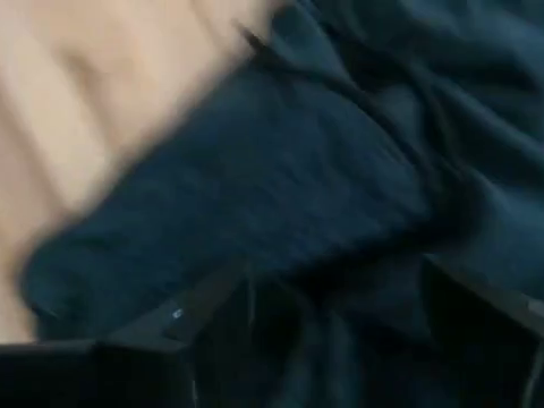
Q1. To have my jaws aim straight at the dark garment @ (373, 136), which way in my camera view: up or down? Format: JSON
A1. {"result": "up"}

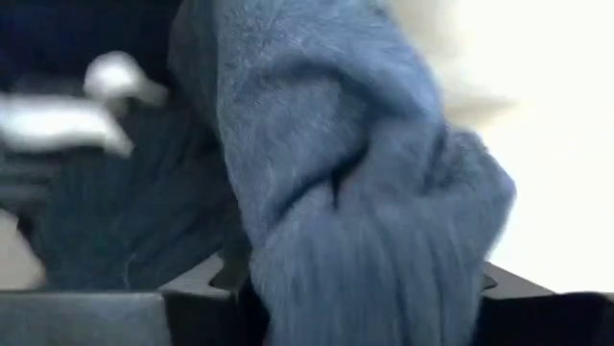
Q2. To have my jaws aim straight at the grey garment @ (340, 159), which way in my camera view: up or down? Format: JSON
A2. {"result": "up"}

